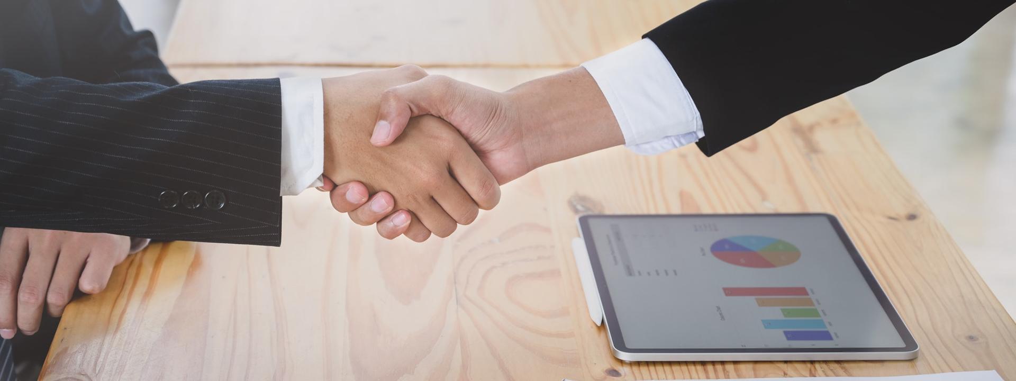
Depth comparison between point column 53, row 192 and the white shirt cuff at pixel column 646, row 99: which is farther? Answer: The white shirt cuff at pixel column 646, row 99
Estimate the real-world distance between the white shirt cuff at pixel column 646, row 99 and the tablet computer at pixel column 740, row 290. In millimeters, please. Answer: 178 mm
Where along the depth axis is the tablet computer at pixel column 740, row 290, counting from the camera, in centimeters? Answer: 77.5 cm
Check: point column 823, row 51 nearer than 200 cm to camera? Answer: Yep
